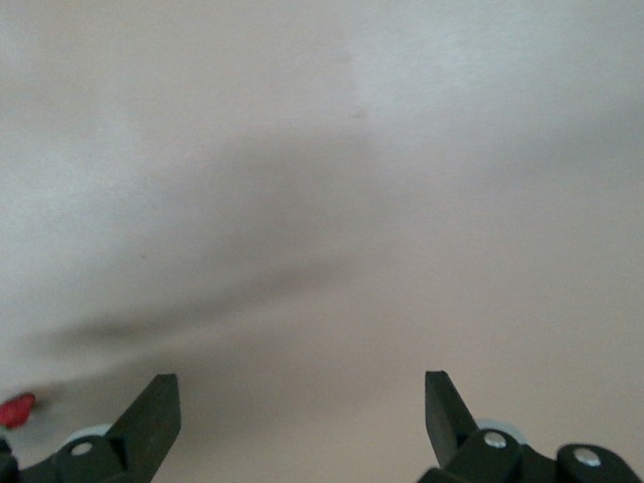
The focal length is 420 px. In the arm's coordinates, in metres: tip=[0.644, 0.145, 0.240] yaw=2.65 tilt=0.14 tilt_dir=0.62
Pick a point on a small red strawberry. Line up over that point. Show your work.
Small red strawberry: at (11, 415)
Going straight down, the gripper lands at: (332, 226)
Gap right in the image ≈ -0.337 m
Gap up in the image ≈ -0.200 m
Image right, in the arm's axes = (cos(yaw), sin(yaw)) = (cos(2.65), sin(2.65)) = (-0.882, 0.472)
Image up, in the arm's axes = (-sin(yaw), cos(yaw)) = (-0.472, -0.882)
Move = gap right × image right + gap up × image up = -0.337 × (-0.882, 0.472) + (-0.200) × (-0.472, -0.882) = (0.392, 0.017) m
New position = tip + move = (0.644, 0.145) + (0.392, 0.017) = (1.036, 0.162) m
Length of the move = √(0.392² + 0.017²) = 0.392 m
Already lined up (within 0.02 m)? 0.392 ≥ 0.02, so no
